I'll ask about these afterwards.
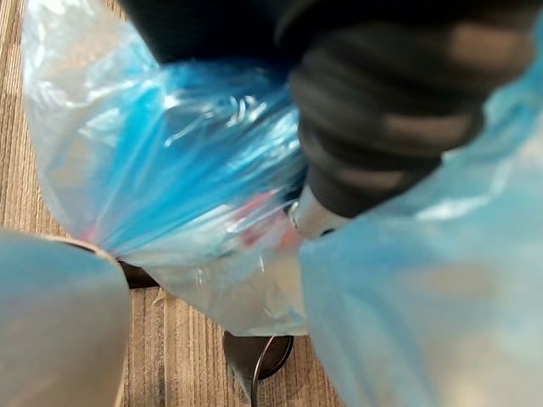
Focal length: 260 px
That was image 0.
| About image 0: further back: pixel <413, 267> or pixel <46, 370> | Pixel <46, 370>. |
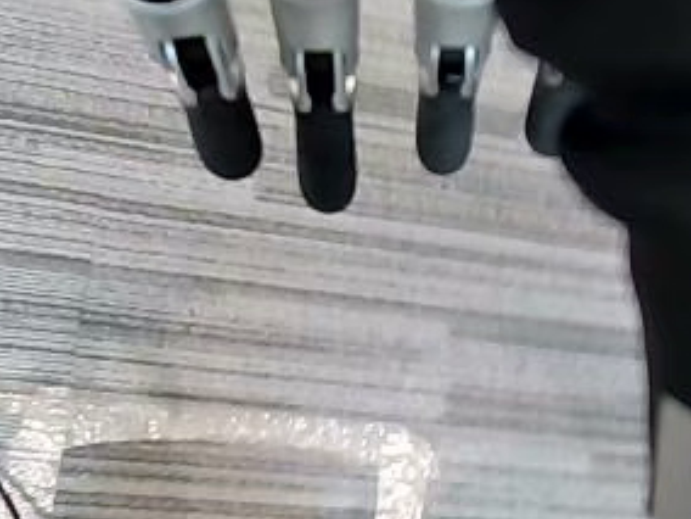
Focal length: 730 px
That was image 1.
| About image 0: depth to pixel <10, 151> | 496 millimetres. |
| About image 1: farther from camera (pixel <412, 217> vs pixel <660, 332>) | Pixel <412, 217>. |
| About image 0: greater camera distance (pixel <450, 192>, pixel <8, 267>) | Pixel <8, 267>. |
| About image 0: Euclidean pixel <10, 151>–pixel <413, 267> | 720 millimetres. |
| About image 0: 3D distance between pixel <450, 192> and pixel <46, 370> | 165 millimetres. |
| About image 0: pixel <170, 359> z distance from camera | 532 millimetres. |
